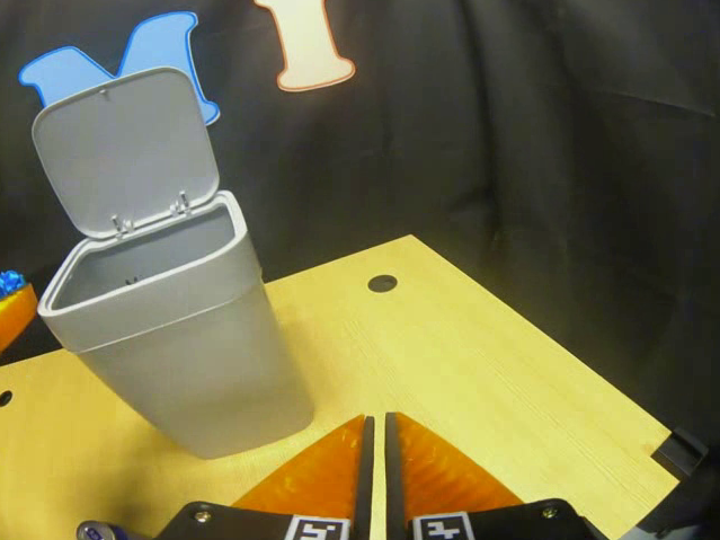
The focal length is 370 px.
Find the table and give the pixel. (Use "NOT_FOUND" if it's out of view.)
(476, 359)
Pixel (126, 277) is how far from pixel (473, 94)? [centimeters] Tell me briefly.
That's roughly 82 centimeters.
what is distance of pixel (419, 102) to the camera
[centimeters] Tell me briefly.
It's about 74 centimeters away.
